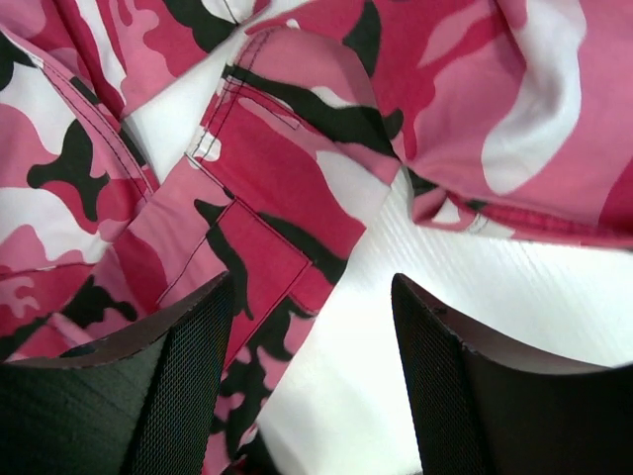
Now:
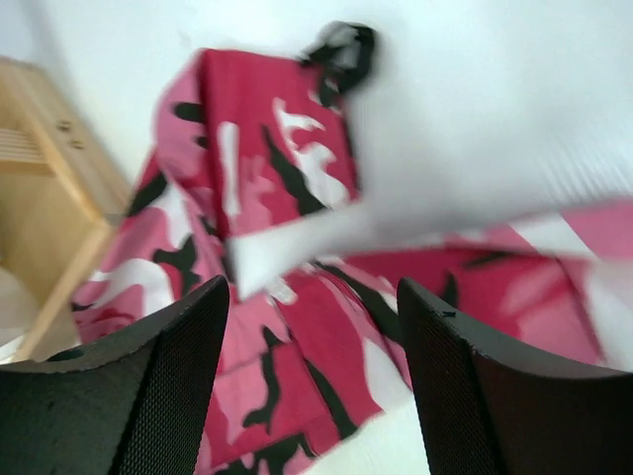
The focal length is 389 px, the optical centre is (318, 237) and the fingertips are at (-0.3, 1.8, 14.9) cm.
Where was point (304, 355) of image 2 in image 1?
[254, 210]
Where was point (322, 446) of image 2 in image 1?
[317, 300]
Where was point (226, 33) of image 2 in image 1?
out of view
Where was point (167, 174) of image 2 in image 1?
[7, 35]
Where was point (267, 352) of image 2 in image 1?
[211, 228]
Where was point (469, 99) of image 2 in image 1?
out of view
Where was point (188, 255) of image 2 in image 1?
[81, 155]
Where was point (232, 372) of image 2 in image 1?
[183, 273]
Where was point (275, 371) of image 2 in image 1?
[230, 245]
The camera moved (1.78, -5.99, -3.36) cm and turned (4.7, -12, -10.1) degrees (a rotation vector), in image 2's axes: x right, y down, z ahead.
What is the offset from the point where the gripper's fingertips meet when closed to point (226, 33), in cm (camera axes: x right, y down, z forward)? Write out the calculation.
Same point in image 1: out of view, so can't triangulate
Depth by eye ≈ 30.9 cm
Right of the camera ≈ -7.4 cm
Down from the camera ≈ -16.4 cm
From the fingertips = (right, down, depth) - fingertips = (-7.4, -16.4, 30.9) - (-0.3, 1.8, 14.9) = (-7.1, -18.2, 16.0) cm
If I closed now, would that point be between the fingertips? no
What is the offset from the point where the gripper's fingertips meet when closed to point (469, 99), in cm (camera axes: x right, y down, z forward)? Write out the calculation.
Same point in image 1: out of view, so can't triangulate
Depth by eye ≈ 24.1 cm
Right of the camera ≈ 9.5 cm
Down from the camera ≈ -8.6 cm
From the fingertips = (right, down, depth) - fingertips = (9.5, -8.6, 24.1) - (-0.3, 1.8, 14.9) = (9.8, -10.4, 9.2) cm
If I closed now, would that point be between the fingertips? no
